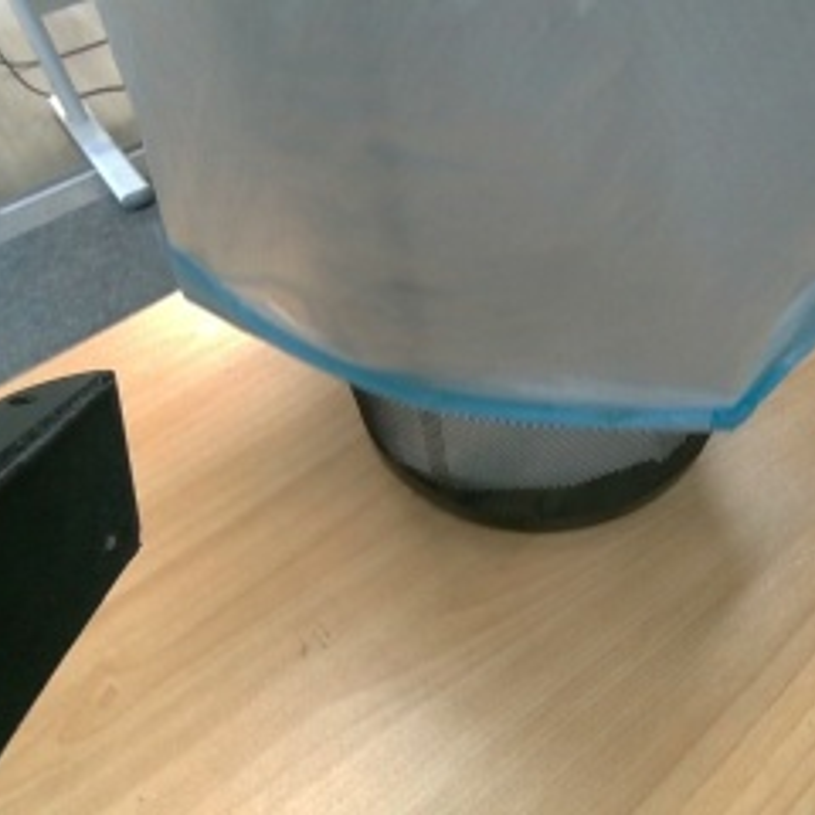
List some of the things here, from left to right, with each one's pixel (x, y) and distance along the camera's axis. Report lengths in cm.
- white metal stand: [89, 137], 159.2 cm
- black mesh basket: [497, 473], 32.1 cm

